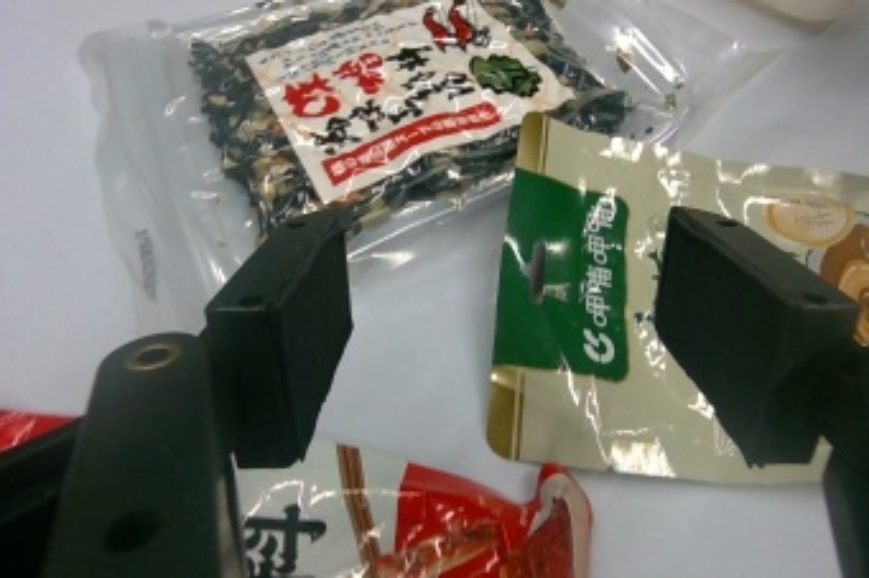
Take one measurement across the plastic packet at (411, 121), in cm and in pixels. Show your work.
Physical span ≈ 31.6 cm
Edge pixels: (105, 187), (743, 50)
Span in the image = √((743 − 105)² + (187 − 50)²) = 653 px
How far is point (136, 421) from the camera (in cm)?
6.2
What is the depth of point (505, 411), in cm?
18.2
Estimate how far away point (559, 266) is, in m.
0.199
